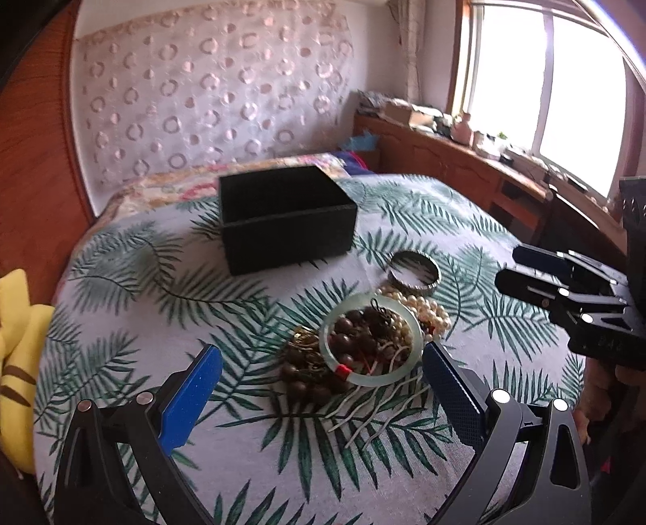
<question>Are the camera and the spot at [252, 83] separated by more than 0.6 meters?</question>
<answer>yep</answer>
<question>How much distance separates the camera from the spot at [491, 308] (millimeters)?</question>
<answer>Close to 215 millimeters.</answer>
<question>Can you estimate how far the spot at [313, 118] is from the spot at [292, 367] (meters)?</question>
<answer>I get 2.191 meters.</answer>
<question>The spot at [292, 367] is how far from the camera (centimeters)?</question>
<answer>Its depth is about 15.3 centimeters.</answer>
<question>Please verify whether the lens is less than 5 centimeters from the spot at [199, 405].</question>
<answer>nope</answer>
